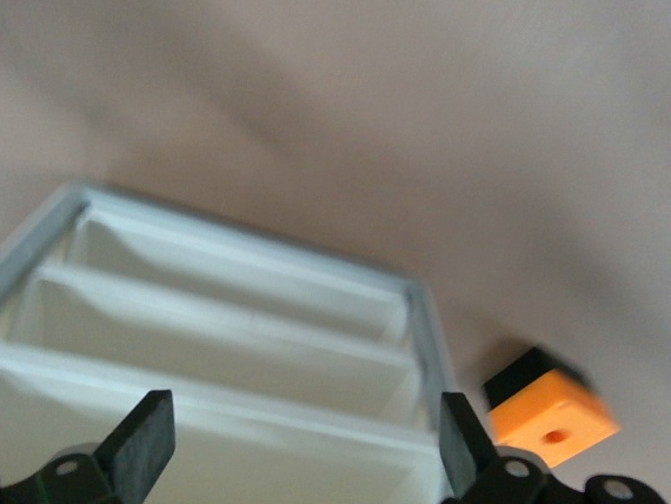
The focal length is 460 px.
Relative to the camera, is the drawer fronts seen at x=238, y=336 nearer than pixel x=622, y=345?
Yes
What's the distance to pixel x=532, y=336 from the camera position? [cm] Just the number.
42.3
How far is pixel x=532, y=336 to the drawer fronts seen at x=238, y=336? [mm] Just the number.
275
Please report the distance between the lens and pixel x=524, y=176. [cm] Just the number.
33.0
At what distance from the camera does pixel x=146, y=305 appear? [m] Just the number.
0.287
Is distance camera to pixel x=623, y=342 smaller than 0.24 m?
No
